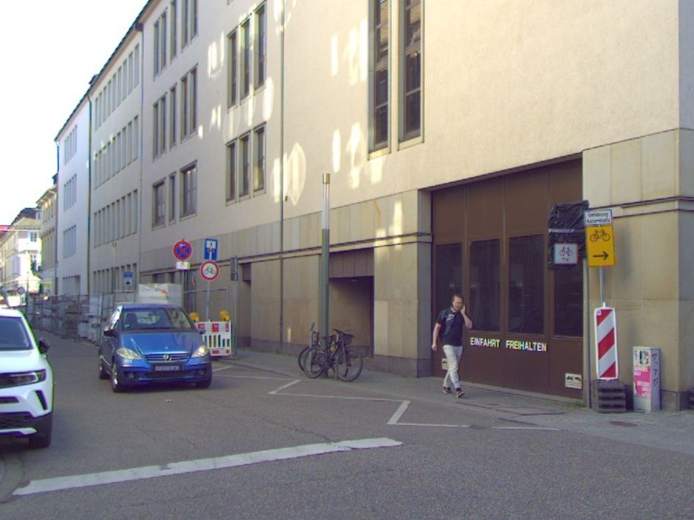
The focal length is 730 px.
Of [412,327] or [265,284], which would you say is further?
[265,284]

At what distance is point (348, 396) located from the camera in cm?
1181

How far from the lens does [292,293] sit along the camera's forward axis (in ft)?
72.2

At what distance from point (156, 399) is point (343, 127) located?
10154 mm

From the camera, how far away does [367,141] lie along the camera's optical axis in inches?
730

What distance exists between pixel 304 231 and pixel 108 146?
29.8 m

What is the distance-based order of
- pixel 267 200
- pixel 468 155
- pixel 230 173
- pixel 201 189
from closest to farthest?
pixel 468 155 < pixel 267 200 < pixel 230 173 < pixel 201 189

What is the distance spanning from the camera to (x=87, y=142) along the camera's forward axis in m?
53.3

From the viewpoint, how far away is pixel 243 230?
2569cm

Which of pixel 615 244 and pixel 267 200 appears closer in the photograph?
pixel 615 244

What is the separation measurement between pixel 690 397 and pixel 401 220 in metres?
7.86

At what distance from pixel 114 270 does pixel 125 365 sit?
34.1 metres

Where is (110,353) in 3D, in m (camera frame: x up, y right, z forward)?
(-1.63, -4.27, 13.08)

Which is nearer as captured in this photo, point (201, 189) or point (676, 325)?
point (676, 325)

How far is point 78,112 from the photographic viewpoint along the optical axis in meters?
57.2

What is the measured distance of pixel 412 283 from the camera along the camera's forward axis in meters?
16.5

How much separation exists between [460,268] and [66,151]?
180ft

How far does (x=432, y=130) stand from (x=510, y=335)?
15.3 feet

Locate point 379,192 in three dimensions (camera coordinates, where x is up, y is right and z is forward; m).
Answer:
(1.57, 0.78, 17.81)

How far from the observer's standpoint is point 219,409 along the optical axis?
10.4 meters

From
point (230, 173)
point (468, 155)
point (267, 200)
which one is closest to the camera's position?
point (468, 155)

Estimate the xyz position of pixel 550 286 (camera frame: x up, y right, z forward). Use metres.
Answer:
(-0.47, 3.77, 13.58)

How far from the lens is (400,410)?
33.7ft
